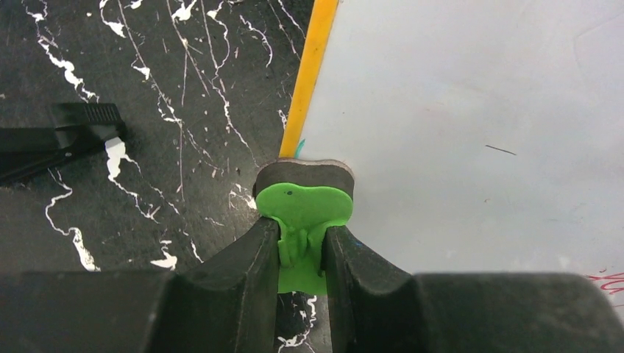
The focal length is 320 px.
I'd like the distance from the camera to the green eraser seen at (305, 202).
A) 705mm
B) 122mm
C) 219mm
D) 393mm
B)

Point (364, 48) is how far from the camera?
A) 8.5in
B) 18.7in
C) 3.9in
C)

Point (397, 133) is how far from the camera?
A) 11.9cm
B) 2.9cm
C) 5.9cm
A)

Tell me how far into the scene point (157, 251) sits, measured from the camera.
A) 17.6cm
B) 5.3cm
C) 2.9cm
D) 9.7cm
A)

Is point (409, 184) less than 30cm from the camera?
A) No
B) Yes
B)

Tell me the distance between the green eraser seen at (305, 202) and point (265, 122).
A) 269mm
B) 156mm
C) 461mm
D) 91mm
D)

